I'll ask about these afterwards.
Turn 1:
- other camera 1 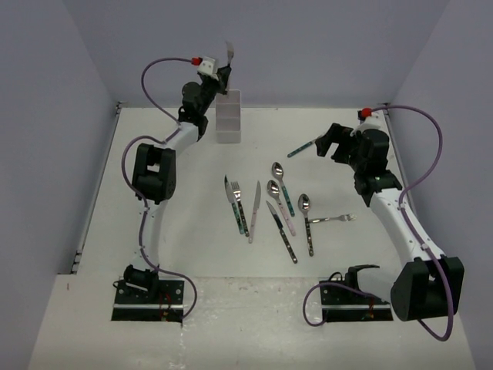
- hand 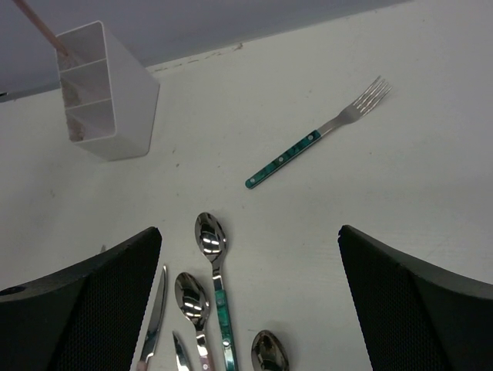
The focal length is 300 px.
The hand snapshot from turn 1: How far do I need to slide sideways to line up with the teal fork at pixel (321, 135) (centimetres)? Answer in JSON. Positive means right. {"right_cm": 8.7}
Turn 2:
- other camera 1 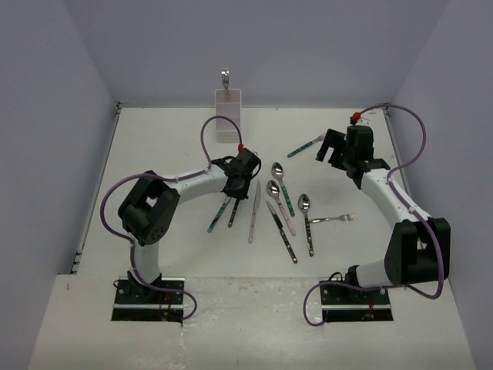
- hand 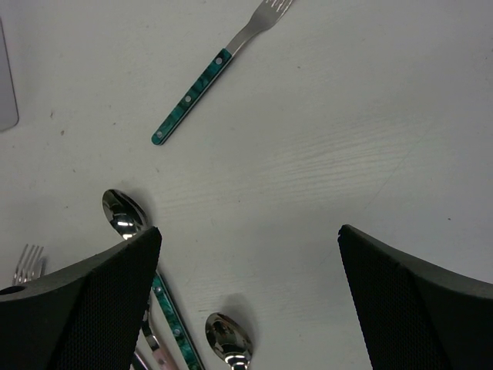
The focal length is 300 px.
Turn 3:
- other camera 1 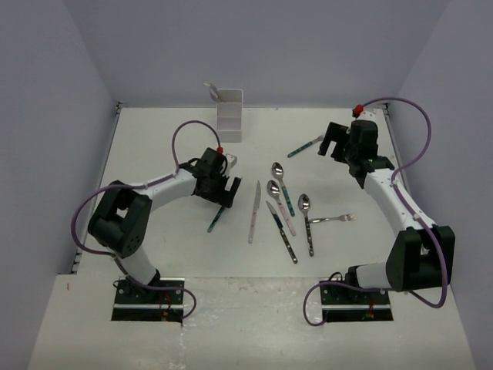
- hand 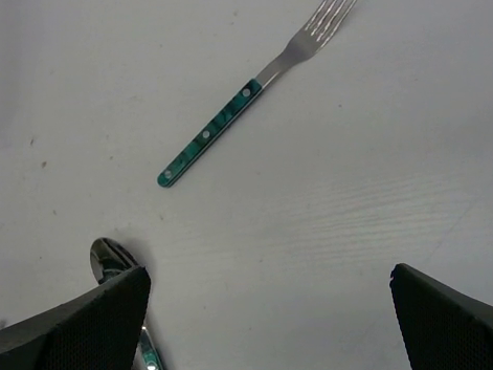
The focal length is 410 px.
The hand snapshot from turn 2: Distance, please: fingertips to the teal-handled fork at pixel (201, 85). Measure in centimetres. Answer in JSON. {"answer_cm": 18.8}
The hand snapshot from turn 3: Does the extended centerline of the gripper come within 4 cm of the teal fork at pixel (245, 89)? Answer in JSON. {"answer": false}
